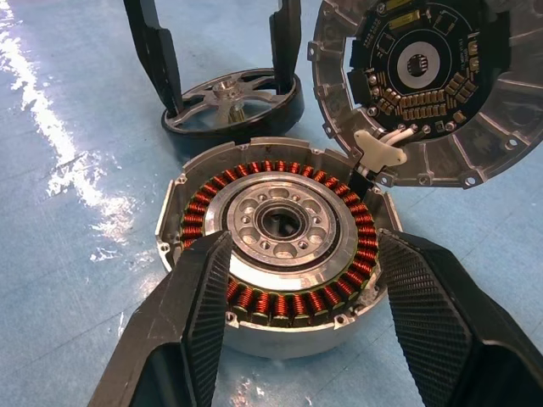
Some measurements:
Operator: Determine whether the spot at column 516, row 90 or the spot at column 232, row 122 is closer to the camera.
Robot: the spot at column 516, row 90
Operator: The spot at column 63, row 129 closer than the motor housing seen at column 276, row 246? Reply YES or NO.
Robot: NO
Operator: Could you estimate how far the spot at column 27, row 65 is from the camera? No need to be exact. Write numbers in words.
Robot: twenty-six centimetres
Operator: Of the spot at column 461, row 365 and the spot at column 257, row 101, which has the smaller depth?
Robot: the spot at column 461, row 365
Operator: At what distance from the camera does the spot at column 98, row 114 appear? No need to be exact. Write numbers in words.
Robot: twenty-three centimetres
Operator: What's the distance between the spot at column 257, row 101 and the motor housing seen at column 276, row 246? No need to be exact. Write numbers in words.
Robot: eleven centimetres
